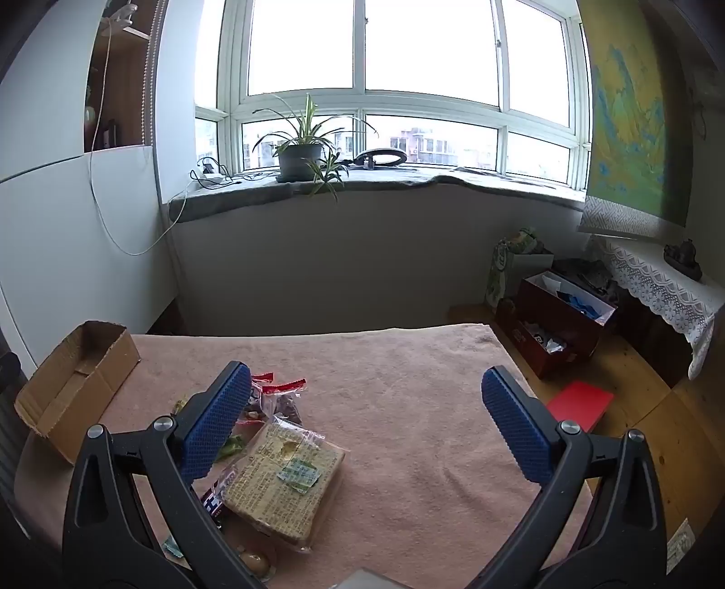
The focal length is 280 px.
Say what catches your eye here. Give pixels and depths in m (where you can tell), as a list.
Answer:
- wrapped block printed like newspaper (286,480): 0.192 m
- lace-covered shelf (657,280)
- cardboard box (77,381)
- potted plant (301,154): 0.751 m

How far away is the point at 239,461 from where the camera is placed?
0.197 m

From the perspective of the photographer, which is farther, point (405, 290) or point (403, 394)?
point (405, 290)

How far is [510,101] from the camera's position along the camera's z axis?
4.251ft

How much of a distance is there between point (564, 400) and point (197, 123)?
1.680 metres

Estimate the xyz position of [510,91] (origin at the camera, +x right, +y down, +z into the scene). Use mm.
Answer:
(929, -1234, 1263)

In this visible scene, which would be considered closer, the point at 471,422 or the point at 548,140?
the point at 471,422

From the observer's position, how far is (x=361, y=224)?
806mm

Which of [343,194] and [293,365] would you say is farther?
[343,194]

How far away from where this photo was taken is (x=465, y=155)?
1482 millimetres

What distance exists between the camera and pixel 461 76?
1250mm

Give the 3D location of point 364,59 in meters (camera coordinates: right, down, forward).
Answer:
(0.000, -1.240, 1.153)

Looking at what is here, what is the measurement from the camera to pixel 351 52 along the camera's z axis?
3.720ft

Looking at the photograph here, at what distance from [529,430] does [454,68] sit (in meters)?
1.838

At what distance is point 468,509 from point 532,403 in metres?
0.210

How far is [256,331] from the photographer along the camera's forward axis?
931mm

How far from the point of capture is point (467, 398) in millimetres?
321

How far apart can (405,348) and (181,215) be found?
2.551ft
